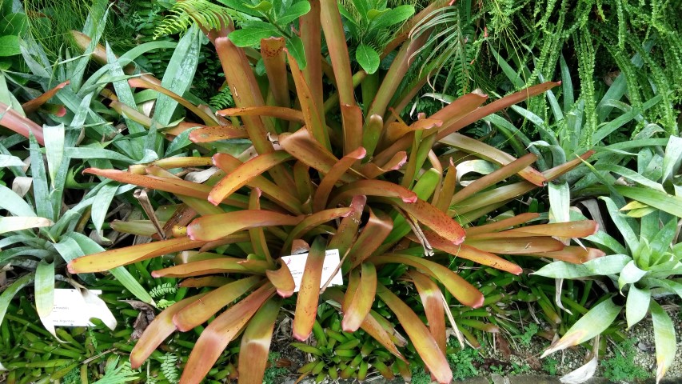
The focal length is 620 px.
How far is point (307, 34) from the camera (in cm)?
105.3
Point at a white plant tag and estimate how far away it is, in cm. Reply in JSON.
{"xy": [78, 309], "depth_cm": 105.2}
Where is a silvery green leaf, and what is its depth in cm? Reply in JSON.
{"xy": [636, 305], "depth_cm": 104.6}
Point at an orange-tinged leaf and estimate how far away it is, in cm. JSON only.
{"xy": [249, 99], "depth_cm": 102.4}
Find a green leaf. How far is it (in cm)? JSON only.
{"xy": [178, 74], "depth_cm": 117.3}
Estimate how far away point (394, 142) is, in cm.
109.3
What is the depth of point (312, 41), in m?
1.059
